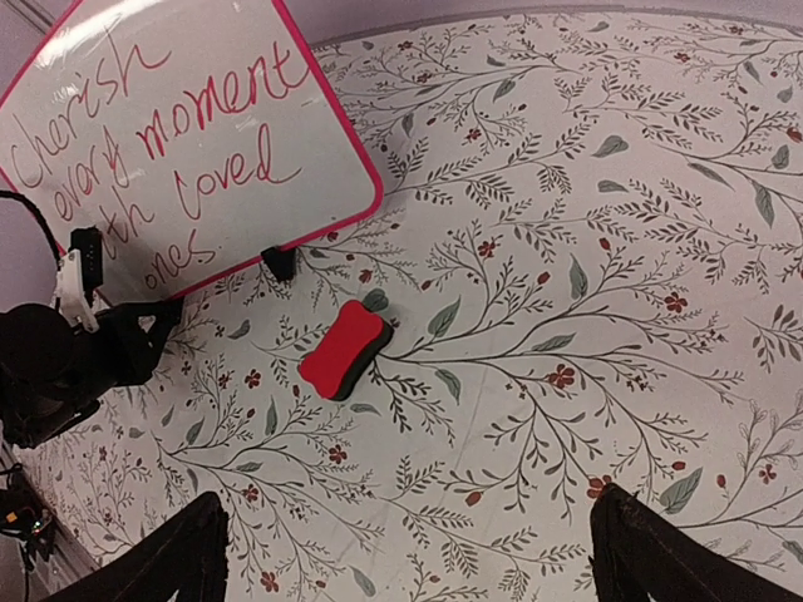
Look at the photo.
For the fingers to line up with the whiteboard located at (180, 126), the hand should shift 0.169 m to the left.
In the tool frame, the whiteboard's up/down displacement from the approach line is 0.088 m up.
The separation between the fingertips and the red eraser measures 0.207 m.
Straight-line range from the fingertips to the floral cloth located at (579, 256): 0.232 m.
